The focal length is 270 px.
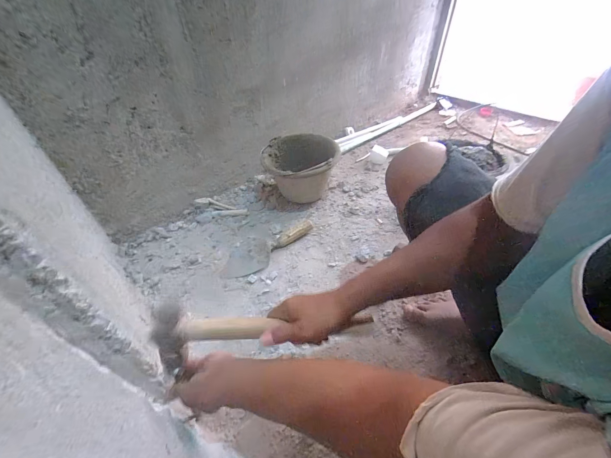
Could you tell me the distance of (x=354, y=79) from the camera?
1147 millimetres

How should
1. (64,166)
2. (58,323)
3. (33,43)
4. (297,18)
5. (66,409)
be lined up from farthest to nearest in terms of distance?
(297,18) → (64,166) → (33,43) → (58,323) → (66,409)

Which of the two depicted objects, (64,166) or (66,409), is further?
(64,166)

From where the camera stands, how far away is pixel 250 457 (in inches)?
17.95

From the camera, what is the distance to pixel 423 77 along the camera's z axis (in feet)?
4.847

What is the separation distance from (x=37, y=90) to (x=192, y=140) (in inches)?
13.47

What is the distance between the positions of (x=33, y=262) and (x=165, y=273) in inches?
20.55

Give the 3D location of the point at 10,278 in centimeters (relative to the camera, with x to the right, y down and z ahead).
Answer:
(-27.0, 4.5, 24.8)

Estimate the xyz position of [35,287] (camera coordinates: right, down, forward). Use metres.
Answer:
(-0.264, 0.057, 0.266)

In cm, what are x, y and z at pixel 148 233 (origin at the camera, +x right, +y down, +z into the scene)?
(-50.1, 1.4, 86.6)

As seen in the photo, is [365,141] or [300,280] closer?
[300,280]

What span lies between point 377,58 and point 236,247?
1023 millimetres

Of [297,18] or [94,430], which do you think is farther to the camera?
[297,18]

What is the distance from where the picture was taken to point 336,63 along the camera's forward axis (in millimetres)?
1035

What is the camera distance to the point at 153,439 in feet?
0.845

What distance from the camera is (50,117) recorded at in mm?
598

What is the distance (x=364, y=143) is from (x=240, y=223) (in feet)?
2.264

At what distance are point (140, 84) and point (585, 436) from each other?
0.907 meters

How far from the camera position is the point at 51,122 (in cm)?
60.3

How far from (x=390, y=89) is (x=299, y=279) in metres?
1.124

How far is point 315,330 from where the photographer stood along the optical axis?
0.356m

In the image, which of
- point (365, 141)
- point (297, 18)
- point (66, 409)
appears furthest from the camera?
point (365, 141)

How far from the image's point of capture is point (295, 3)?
74.8cm
